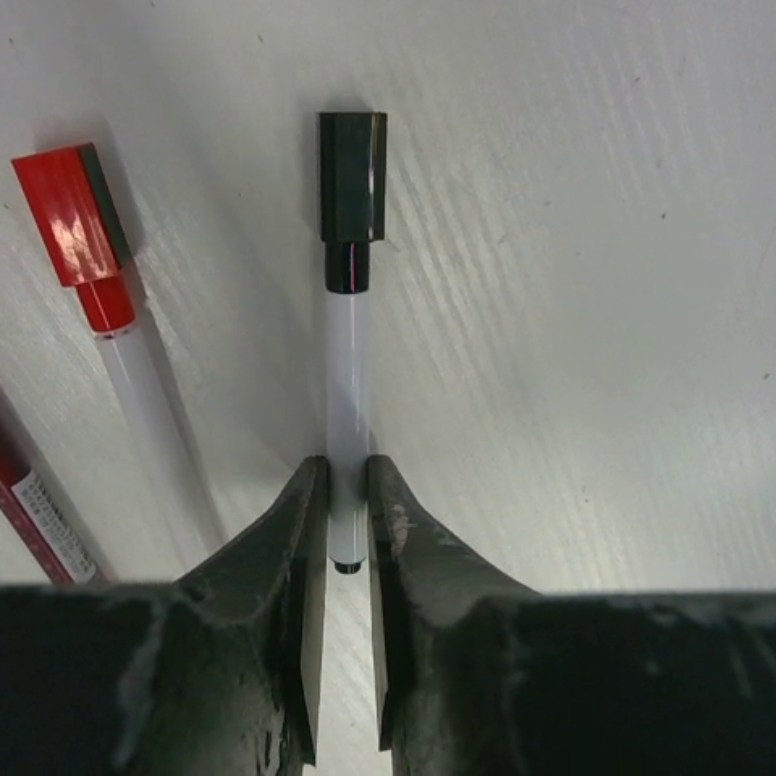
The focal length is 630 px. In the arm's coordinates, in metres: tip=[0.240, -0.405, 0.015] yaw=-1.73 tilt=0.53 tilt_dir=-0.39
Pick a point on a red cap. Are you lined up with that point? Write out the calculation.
Red cap: at (63, 178)
Spot straight below the gripper: (345, 468)
Error right in the image ≈ -0.048 m
Error up in the image ≈ 0.066 m
Image right, in the arm's axes = (cos(yaw), sin(yaw)) = (cos(-1.73), sin(-1.73)) = (-0.159, -0.987)
Image up, in the arm's axes = (-sin(yaw), cos(yaw)) = (0.987, -0.159)
Move = error right * image right + error up * image up = -0.048 * (-0.159, -0.987) + 0.066 * (0.987, -0.159) = (0.073, 0.037) m
Goal = tip + move = (0.240, -0.405) + (0.073, 0.037) = (0.313, -0.368) m
Distance to move = sqrt(0.073^2 + 0.037^2) = 0.082 m
Lined up (within 0.02 m)? 0.082 >= 0.02, so no
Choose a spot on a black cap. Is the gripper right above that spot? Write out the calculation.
Black cap: at (351, 136)
Spot straight below the gripper: (345, 468)
Error right in the image ≈ 0.002 m
Error up in the image ≈ 0.072 m
Image right, in the arm's axes = (cos(yaw), sin(yaw)) = (cos(-1.73), sin(-1.73)) = (-0.159, -0.987)
Image up, in the arm's axes = (-sin(yaw), cos(yaw)) = (0.987, -0.159)
Move = error right * image right + error up * image up = 0.002 * (-0.159, -0.987) + 0.072 * (0.987, -0.159) = (0.071, -0.013) m
Goal = tip + move = (0.240, -0.405) + (0.071, -0.013) = (0.311, -0.418) m
Distance to move = sqrt(0.071^2 + (-0.013)^2) = 0.072 m
Lined up (within 0.02 m)? 0.072 >= 0.02, so no
